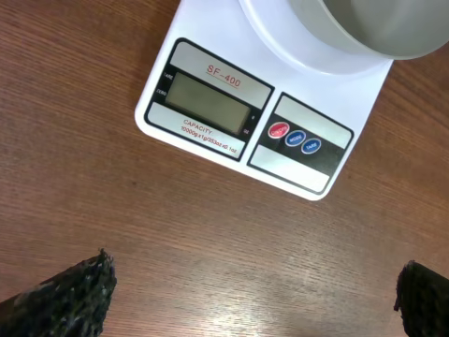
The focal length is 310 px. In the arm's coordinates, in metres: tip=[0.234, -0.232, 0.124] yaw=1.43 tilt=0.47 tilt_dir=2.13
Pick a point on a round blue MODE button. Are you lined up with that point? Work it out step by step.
Round blue MODE button: at (295, 139)
Spot straight below the gripper: (192, 186)
Gap right in the picture ~ 0.071 m
Gap up in the picture ~ 0.034 m
Picture right, in the arm's axes = (cos(yaw), sin(yaw)) = (cos(1.43), sin(1.43)) = (0.140, 0.990)
Picture up, in the arm's axes = (-sin(yaw), cos(yaw)) = (-0.990, 0.140)
Move = gap right * picture right + gap up * picture up = 0.071 * (0.140, 0.990) + 0.034 * (-0.990, 0.140) = (-0.024, 0.075) m
Goal = tip + move = (0.234, -0.232) + (-0.024, 0.075) = (0.210, -0.157) m
Distance to move = sqrt((-0.024)**2 + 0.075**2) = 0.079 m
Lined up (within 0.02 m)? 0.079 >= 0.02, so no
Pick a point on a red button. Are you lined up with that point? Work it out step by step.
Red button: at (278, 129)
Spot straight below the gripper: (192, 186)
Gap right in the picture ~ 0.057 m
Gap up in the picture ~ 0.041 m
Picture right, in the arm's axes = (cos(yaw), sin(yaw)) = (cos(1.43), sin(1.43)) = (0.140, 0.990)
Picture up, in the arm's axes = (-sin(yaw), cos(yaw)) = (-0.990, 0.140)
Move = gap right * picture right + gap up * picture up = 0.057 * (0.140, 0.990) + 0.041 * (-0.990, 0.140) = (-0.033, 0.062) m
Goal = tip + move = (0.234, -0.232) + (-0.033, 0.062) = (0.201, -0.170) m
Distance to move = sqrt((-0.033)**2 + 0.062**2) = 0.070 m
Lined up (within 0.02 m)? 0.070 >= 0.02, so no
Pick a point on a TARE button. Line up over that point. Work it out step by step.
TARE button: at (311, 145)
Spot straight below the gripper: (192, 186)
Gap right in the picture ~ 0.085 m
Gap up in the picture ~ 0.029 m
Picture right, in the arm's axes = (cos(yaw), sin(yaw)) = (cos(1.43), sin(1.43)) = (0.140, 0.990)
Picture up, in the arm's axes = (-sin(yaw), cos(yaw)) = (-0.990, 0.140)
Move = gap right * picture right + gap up * picture up = 0.085 * (0.140, 0.990) + 0.029 * (-0.990, 0.140) = (-0.017, 0.088) m
Goal = tip + move = (0.234, -0.232) + (-0.017, 0.088) = (0.217, -0.144) m
Distance to move = sqrt((-0.017)**2 + 0.088**2) = 0.090 m
Already lined up (within 0.02 m)? 0.090 >= 0.02, so no
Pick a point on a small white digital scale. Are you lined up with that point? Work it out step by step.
Small white digital scale: at (266, 112)
Spot straight below the gripper: (192, 186)
Gap right in the picture ~ 0.047 m
Gap up in the picture ~ 0.052 m
Picture right, in the arm's axes = (cos(yaw), sin(yaw)) = (cos(1.43), sin(1.43)) = (0.140, 0.990)
Picture up, in the arm's axes = (-sin(yaw), cos(yaw)) = (-0.990, 0.140)
Move = gap right * picture right + gap up * picture up = 0.047 * (0.140, 0.990) + 0.052 * (-0.990, 0.140) = (-0.045, 0.054) m
Goal = tip + move = (0.234, -0.232) + (-0.045, 0.054) = (0.189, -0.178) m
Distance to move = sqrt((-0.045)**2 + 0.054**2) = 0.070 m
Lined up (within 0.02 m)? 0.070 >= 0.02, so no
